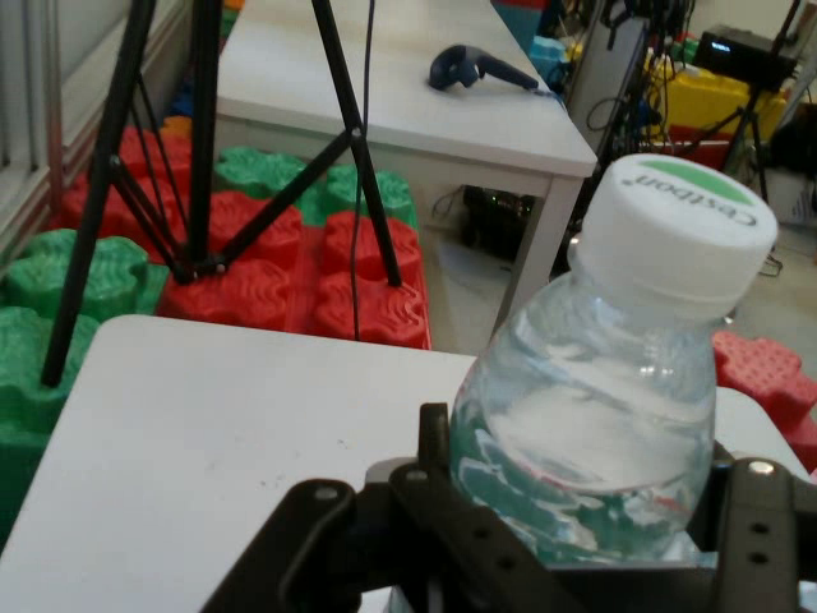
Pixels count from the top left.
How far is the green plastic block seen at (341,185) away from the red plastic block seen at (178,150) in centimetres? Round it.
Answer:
Roughly 23 cm.
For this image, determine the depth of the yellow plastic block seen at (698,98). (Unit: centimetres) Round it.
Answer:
I'd estimate 282 cm.
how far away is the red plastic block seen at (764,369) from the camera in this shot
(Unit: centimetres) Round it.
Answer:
It's about 88 cm away.
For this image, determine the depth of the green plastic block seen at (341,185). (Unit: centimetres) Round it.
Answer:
Looks like 108 cm.
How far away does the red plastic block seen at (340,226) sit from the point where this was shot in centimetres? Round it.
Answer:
The depth is 97 cm.
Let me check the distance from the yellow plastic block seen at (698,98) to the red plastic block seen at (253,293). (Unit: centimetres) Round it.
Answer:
That's roughly 246 cm.
